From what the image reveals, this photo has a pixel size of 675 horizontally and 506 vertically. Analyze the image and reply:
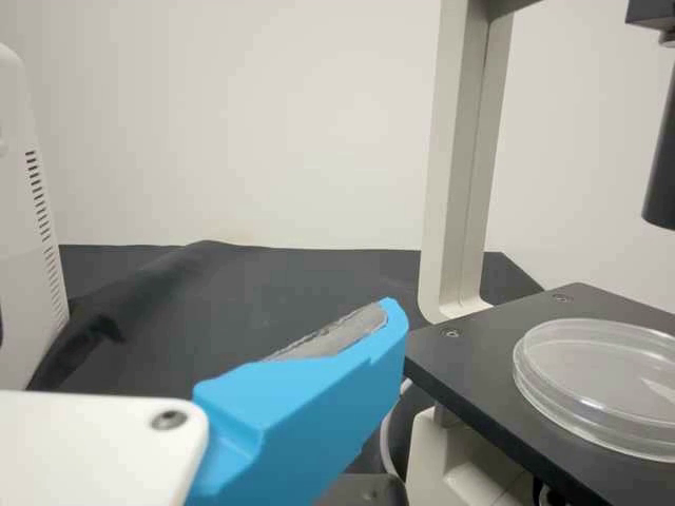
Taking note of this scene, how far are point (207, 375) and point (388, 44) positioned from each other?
0.707 m

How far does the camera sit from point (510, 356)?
0.787 ft

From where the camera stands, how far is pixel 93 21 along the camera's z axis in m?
0.944

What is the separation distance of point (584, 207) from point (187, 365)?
0.808 metres

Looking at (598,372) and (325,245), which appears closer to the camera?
(598,372)

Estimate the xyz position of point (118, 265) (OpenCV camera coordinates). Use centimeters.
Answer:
(-46.6, 2.8, 98.2)

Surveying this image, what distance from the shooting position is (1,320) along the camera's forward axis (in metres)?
0.450

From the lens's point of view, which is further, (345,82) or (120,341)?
(345,82)

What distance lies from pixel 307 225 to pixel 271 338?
17.38 inches

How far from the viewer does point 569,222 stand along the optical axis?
0.948 meters

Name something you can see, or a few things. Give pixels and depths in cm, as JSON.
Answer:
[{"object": "dish", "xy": [602, 384], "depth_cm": 21.5}]

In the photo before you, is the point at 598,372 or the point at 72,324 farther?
the point at 72,324

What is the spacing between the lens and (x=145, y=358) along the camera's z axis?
58.7 centimetres

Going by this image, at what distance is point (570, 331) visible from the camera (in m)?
0.258

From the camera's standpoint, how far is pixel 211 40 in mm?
935

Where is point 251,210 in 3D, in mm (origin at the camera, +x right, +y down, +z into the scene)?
(-197, -95, 1041)

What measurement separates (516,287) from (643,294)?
14.14 inches

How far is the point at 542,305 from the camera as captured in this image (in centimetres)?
30.2
